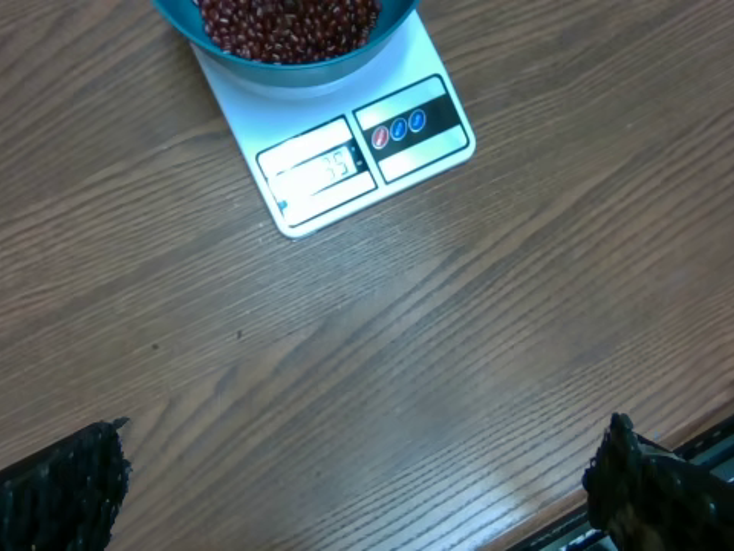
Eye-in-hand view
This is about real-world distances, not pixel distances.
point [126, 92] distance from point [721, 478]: 49.9 cm.
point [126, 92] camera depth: 35.3 cm.
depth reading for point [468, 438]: 35.0 cm.
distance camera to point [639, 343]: 36.3 cm.
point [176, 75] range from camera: 35.6 cm.
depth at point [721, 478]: 34.1 cm.
